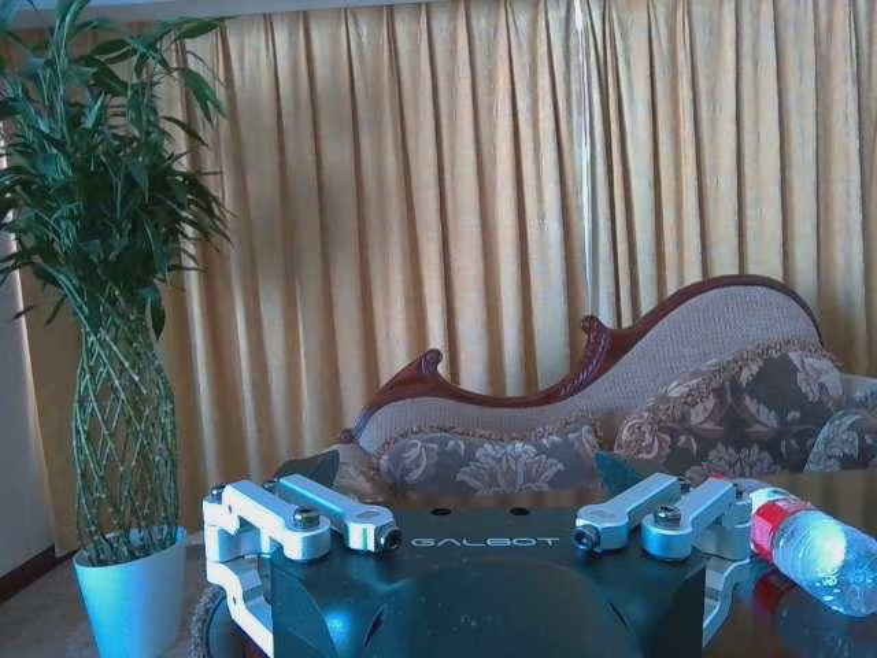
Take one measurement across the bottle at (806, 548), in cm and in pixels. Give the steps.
Real size ≈ 6.0 cm
Edge pixels: (791, 578), (825, 514)
Size in pixels = √((825 - 791)² + (578 - 514)²) = 72 px
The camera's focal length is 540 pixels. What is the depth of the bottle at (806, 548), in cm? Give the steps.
Distance = focal length × real size / size in pixels = 540 × 6.0 / 72 = 45.0 cm
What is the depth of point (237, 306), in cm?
239.8
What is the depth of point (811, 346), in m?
1.633
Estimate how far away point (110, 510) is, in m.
1.739
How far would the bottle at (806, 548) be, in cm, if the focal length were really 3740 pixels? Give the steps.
Distance = focal length × real size / size in pixels = 3740 × 6.0 / 72 = 311.7 cm
